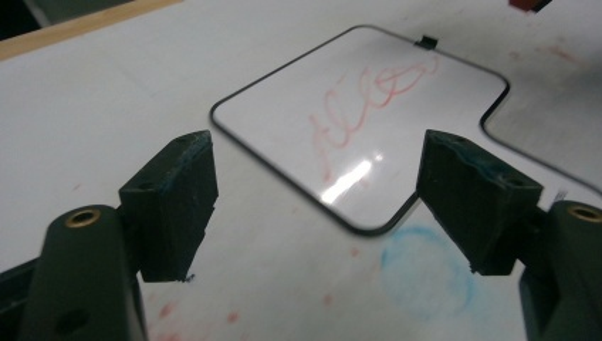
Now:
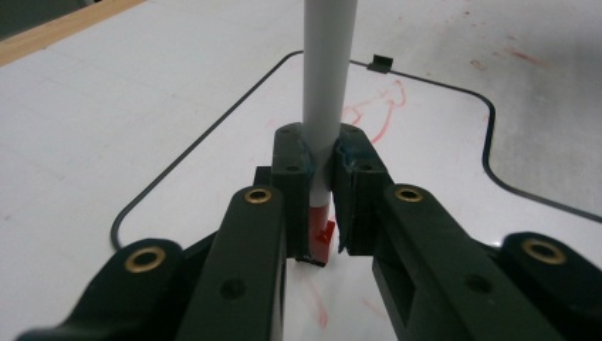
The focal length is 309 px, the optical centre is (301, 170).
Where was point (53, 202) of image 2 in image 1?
[176, 91]
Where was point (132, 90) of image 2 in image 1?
[234, 35]
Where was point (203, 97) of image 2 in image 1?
[282, 47]
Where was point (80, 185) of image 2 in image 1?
[193, 85]
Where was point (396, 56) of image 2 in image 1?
[443, 39]
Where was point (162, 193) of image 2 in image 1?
[243, 98]
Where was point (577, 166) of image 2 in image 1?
[564, 139]
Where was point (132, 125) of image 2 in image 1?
[230, 57]
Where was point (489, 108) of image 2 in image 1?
[505, 87]
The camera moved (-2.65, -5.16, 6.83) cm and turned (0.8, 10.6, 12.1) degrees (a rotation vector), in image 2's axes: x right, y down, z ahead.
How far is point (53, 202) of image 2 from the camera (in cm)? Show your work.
In image 1: (176, 91)
Lens distortion: small
Corrected for the turn = (176, 91) rotated by (-0.8, -10.6, -12.1) degrees = (89, 125)
Shift in y = 125 - 202 = -77 px
Pixels from centre = 125 - 170 = -45 px
Depth = (focal length × move down - pixels from centre × move ahead) / shift = (309 × (-5.16) - (-45) × 6.83) / (-77) = (-1594.44 - (-307.35)) / (-77) = -1287.09 / (-77) = 16.7 cm
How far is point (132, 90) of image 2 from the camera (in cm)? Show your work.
In image 1: (234, 35)
Lens distortion: small
Corrected for the turn = (234, 35) rotated by (-0.8, -10.6, -12.1) degrees = (143, 55)
Shift in y = 55 - 90 = -35 px
Pixels from centre = 55 - 170 = -115 px
Depth = (focal length × move down - pixels from centre × move ahead) / shift = (309 × (-5.16) - (-115) × 6.83) / (-35) = (-1594.44 - (-785.45)) / (-35) = -808.99 / (-35) = 23.1 cm
